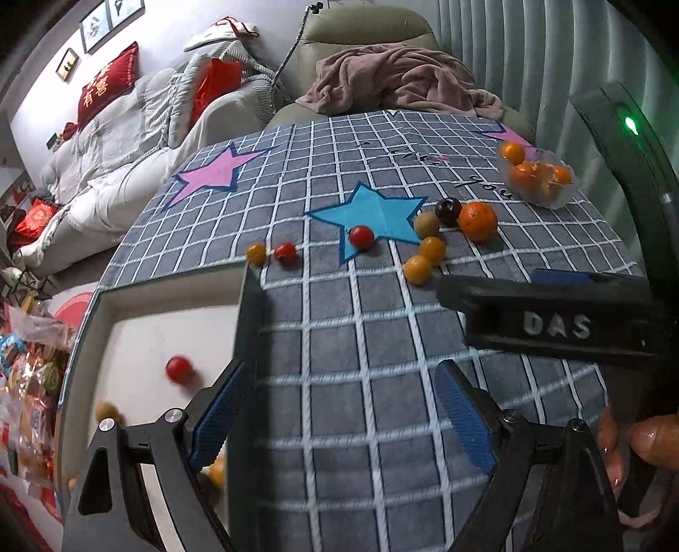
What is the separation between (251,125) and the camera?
0.731 meters

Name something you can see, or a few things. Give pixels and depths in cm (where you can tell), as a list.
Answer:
- red cherry tomato (178,368): 15.5 cm
- desk (382,404): 15.2 cm
- small yellowish fruit (106,411)
- white tray (140,336): 19.8 cm

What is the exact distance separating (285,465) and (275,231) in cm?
21.4

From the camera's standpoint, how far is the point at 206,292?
0.208 meters

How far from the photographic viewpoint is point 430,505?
0.108 metres

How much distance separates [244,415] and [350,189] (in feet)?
0.854

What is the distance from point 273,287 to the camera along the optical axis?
21.7 cm

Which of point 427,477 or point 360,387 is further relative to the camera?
point 360,387

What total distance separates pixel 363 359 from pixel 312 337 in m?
0.040

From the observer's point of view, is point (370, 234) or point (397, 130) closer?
point (370, 234)

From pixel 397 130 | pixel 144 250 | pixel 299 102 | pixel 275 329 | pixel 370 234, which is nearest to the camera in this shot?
pixel 275 329

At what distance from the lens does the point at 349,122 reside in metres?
0.456

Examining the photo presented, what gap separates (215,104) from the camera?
0.653 m

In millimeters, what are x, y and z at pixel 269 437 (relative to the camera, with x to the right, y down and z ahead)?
(-46, 93, 143)

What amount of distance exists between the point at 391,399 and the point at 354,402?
0.023 m

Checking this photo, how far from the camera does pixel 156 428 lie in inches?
2.37

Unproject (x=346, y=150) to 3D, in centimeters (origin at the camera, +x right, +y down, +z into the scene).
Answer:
(0.6, -21.8, 36.9)

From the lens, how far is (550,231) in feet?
0.743
